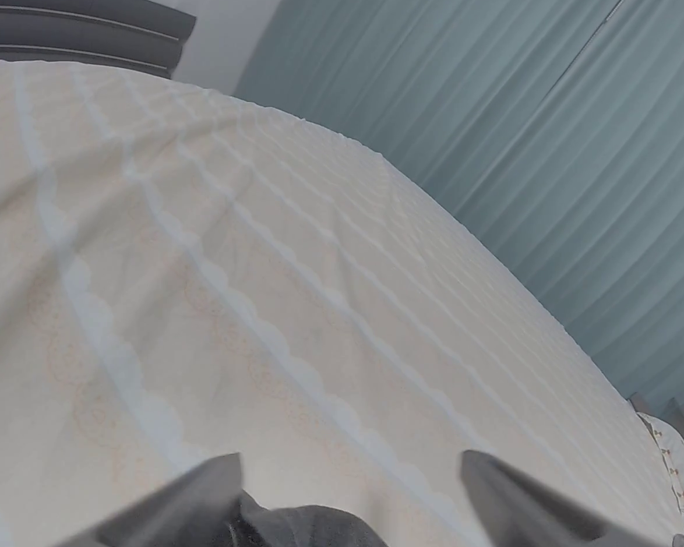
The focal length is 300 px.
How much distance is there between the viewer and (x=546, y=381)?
0.39m

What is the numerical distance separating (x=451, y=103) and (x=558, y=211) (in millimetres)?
688

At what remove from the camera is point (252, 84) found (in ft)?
5.98

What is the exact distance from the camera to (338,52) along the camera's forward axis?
4.928ft

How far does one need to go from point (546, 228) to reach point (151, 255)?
1.44 meters

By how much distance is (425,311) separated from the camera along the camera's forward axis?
12.20 inches

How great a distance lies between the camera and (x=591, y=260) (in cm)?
109.0

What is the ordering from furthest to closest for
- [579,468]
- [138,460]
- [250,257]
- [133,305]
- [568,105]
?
[568,105], [579,468], [250,257], [133,305], [138,460]

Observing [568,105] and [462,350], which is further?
[568,105]

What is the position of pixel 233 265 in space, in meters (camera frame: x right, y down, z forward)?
(-0.073, -0.006, 0.198)

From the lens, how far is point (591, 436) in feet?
1.14

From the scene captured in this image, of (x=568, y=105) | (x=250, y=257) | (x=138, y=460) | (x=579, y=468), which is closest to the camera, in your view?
(x=138, y=460)

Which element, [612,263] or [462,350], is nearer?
[462,350]

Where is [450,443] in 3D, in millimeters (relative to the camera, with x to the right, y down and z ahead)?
(75, 115, 180)

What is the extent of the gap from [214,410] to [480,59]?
1.64 meters

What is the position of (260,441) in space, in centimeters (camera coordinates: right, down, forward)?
(-3.6, 7.3, 11.8)

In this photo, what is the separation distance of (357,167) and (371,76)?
110.1 cm

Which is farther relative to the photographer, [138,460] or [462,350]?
[462,350]

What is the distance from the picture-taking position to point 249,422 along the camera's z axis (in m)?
0.12

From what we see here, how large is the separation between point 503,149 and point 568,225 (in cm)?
43.8

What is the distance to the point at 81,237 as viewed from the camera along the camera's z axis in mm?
136

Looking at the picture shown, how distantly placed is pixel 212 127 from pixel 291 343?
330 millimetres

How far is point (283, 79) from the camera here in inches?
66.97
